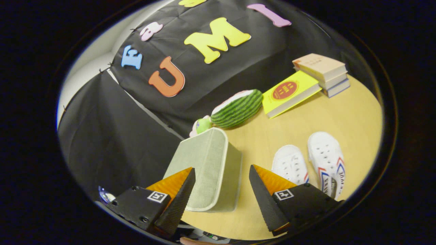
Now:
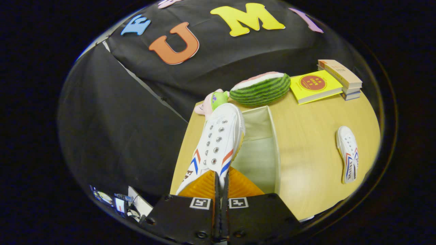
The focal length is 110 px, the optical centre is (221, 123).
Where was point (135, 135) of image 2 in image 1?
[146, 155]
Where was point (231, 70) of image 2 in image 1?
[215, 96]
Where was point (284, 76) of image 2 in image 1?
[252, 92]
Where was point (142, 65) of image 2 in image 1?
[147, 98]
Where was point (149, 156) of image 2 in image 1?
[158, 172]
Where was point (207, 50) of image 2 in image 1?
[192, 82]
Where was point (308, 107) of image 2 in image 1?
[279, 119]
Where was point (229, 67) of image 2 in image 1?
[213, 94]
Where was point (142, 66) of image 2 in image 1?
[147, 99]
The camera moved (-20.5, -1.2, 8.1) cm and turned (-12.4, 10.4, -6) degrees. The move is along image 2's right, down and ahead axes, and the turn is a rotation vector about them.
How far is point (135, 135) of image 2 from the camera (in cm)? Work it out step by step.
Match in image 1: (146, 155)
Lens distortion: too large to triangulate
Depth by eye ≈ 61.3 cm
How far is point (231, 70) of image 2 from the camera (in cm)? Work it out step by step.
Match in image 1: (215, 96)
Lens distortion: too large to triangulate
Depth by eye ≈ 59.7 cm
